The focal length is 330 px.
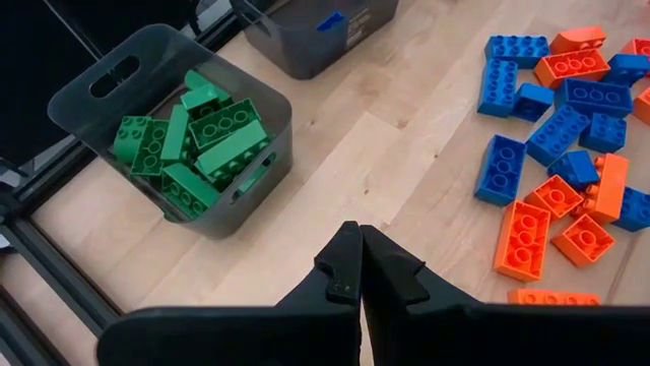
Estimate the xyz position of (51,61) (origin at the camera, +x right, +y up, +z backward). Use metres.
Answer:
(-0.949, 0.427, -1.117)

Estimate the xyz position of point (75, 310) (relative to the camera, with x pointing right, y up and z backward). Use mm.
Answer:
(-214, -106, -277)

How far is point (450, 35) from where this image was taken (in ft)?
1.362

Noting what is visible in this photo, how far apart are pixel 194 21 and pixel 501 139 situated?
1.560 meters

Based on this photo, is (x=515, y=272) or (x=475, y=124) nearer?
(x=515, y=272)

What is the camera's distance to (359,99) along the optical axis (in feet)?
1.243

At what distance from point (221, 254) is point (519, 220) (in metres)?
0.277

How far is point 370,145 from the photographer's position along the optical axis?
353 millimetres

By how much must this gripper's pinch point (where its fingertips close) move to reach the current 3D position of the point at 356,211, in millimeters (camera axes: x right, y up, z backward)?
(19, -6, -215)

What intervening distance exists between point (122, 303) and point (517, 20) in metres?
0.554

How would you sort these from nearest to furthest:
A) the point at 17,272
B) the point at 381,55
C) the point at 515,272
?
the point at 515,272 < the point at 17,272 < the point at 381,55

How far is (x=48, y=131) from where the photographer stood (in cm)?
127.4

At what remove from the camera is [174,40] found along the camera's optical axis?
34.0cm

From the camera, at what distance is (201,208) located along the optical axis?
0.984ft

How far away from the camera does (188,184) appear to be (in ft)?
0.987

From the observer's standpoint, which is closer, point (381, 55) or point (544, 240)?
point (544, 240)

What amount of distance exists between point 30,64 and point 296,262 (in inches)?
52.11

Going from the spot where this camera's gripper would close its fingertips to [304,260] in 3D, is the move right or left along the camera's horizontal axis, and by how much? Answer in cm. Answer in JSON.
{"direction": "left", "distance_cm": 3.2}

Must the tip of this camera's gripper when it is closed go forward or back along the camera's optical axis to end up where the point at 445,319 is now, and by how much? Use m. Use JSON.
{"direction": "back", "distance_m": 0.065}

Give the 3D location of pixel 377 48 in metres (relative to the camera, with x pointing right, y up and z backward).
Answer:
(0.062, 0.172, -0.410)

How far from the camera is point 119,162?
13.79 inches

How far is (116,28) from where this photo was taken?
4.034ft

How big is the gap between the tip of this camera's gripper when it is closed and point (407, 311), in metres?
0.052

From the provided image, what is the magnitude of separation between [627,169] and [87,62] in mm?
1533

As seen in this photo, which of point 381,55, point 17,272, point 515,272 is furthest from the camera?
point 381,55

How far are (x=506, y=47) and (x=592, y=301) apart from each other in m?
0.278

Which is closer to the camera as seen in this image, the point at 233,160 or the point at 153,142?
the point at 233,160
